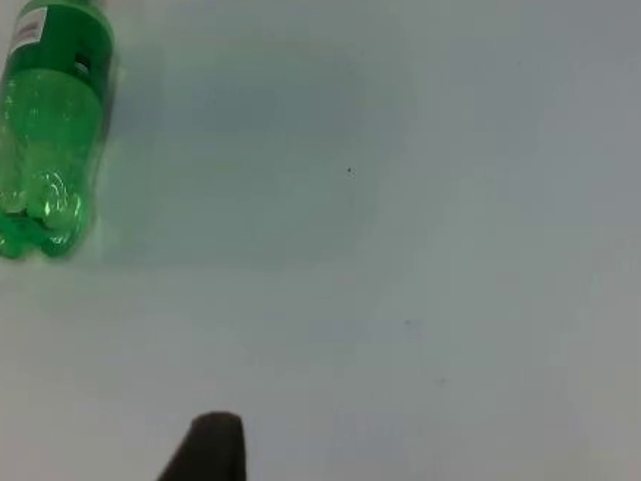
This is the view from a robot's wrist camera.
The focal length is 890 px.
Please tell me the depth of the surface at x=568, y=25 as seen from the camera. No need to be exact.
The depth is 61cm.
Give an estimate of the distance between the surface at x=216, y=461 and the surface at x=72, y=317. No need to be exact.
I'd say 39cm.
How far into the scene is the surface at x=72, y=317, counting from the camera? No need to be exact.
Approximately 47cm.
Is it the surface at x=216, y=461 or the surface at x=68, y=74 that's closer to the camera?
The surface at x=216, y=461 is nearer.
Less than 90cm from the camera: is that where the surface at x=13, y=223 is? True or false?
true
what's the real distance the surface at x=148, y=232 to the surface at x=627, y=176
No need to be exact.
Close to 28cm.
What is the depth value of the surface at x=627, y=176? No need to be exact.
Roughly 52cm.
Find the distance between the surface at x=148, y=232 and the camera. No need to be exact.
The surface at x=148, y=232 sits about 50cm away.
